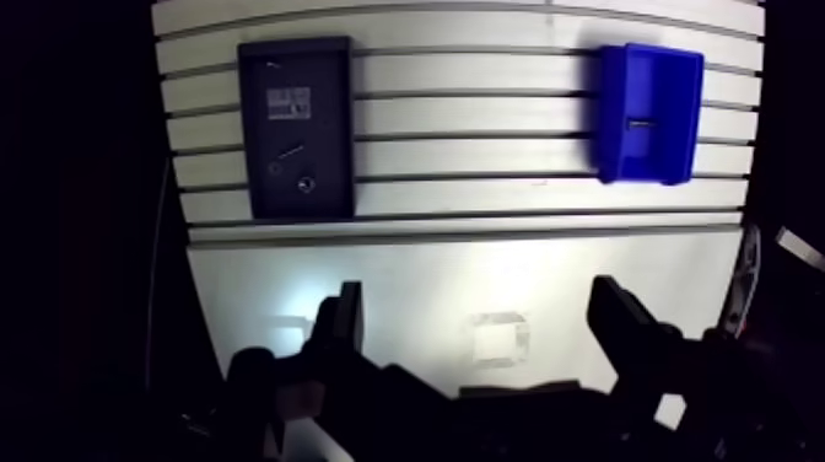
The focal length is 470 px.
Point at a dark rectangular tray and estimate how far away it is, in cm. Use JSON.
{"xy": [327, 148], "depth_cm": 53.7}
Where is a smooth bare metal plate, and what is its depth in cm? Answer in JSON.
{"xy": [491, 270], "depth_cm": 59.2}
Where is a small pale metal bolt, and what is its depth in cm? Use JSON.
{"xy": [637, 124], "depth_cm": 51.3}
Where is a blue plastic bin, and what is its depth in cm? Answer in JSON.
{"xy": [681, 116], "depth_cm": 46.4}
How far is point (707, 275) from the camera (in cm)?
58.8
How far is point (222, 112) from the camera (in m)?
0.531
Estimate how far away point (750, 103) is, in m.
0.493
